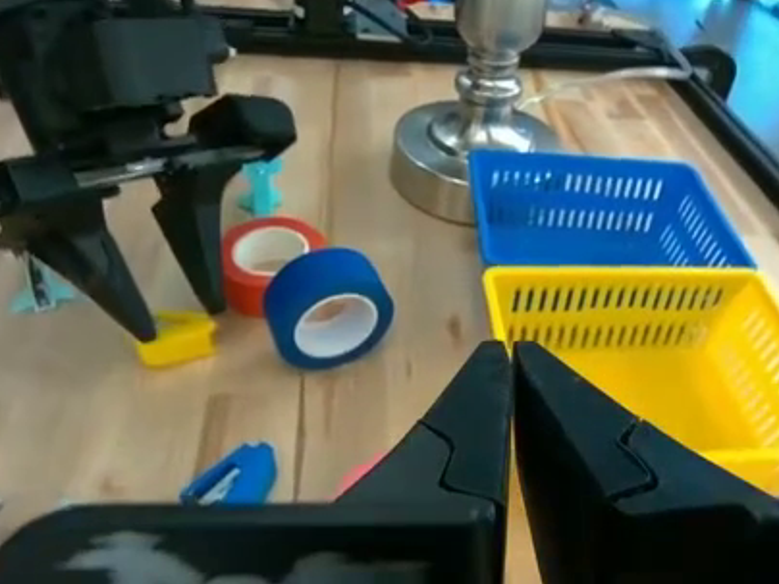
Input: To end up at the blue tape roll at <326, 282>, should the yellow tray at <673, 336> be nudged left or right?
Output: left
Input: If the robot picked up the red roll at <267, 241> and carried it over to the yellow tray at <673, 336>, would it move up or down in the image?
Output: down
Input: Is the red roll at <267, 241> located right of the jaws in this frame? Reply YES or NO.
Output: NO
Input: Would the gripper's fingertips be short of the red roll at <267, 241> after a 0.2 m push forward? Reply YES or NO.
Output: YES
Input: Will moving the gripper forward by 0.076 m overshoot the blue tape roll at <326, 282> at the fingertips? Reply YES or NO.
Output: NO
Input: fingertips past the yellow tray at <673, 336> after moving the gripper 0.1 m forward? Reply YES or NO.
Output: NO
